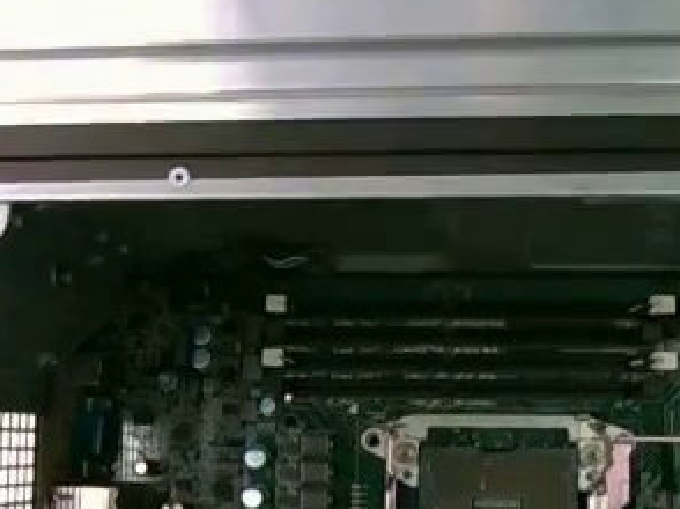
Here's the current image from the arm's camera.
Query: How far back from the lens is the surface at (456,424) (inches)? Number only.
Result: 13.2
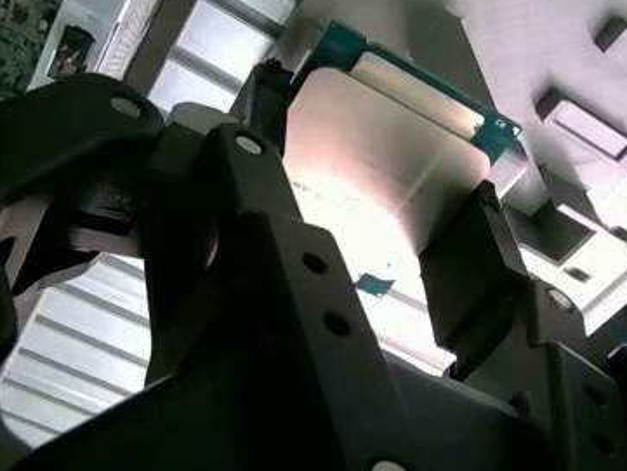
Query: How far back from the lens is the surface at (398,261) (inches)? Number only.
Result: 6.5
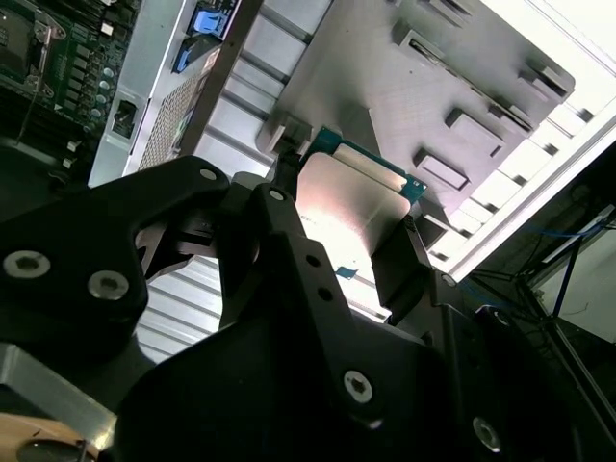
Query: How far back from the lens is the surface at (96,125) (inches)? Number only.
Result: 13.7
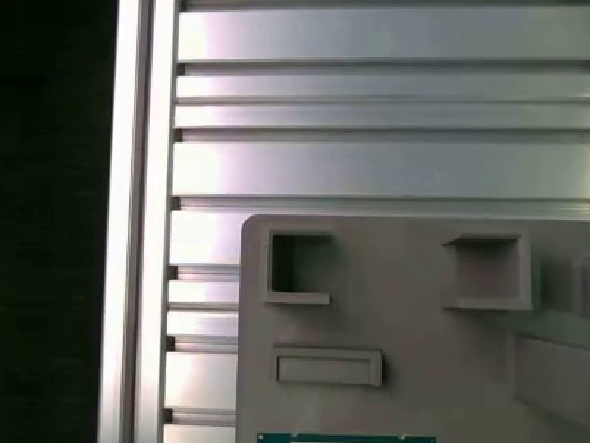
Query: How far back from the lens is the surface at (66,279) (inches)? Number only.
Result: 51.4
